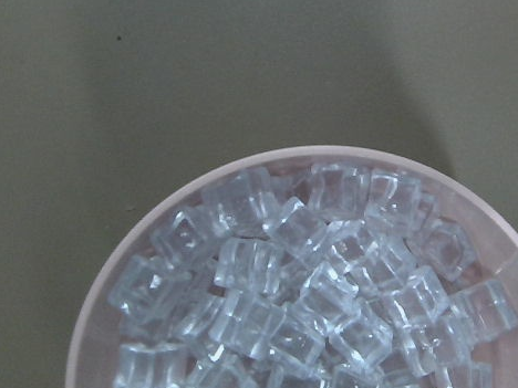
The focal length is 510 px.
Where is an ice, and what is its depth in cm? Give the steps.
Pixel: (151, 371)
Edges: (117, 371), (184, 371)
Size in pixels = 184 − 117 = 67 px
Real size ≈ 2.9 cm
Depth = focal length × real size / size in pixels = 510 × 2.9 / 67 = 22.1 cm
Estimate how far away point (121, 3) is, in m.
0.282
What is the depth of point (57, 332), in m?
0.293
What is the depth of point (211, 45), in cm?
28.5
